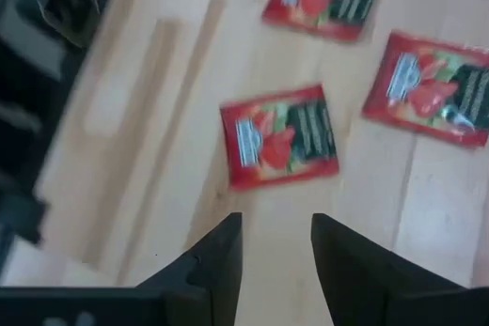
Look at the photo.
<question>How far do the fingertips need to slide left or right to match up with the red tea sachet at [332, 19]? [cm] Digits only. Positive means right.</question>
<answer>+5.1</answer>
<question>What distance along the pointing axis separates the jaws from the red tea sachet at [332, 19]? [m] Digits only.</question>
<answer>0.154</answer>
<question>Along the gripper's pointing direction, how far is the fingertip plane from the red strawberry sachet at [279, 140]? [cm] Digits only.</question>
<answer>11.1</answer>
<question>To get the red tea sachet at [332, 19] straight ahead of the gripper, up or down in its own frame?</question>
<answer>up</answer>
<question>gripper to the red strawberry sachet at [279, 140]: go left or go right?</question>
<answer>right</answer>
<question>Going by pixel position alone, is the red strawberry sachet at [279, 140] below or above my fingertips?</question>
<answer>above</answer>
